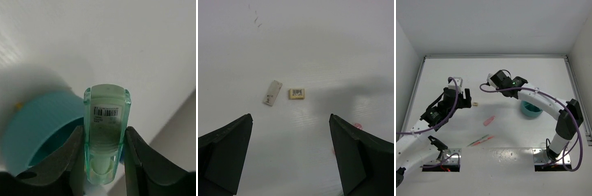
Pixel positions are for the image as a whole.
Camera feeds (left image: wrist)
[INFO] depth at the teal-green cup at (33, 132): 10 in
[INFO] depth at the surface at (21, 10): 10 in
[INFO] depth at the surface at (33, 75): 12 in
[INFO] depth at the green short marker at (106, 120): 5 in
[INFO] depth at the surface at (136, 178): 3 in
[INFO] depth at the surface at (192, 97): 28 in
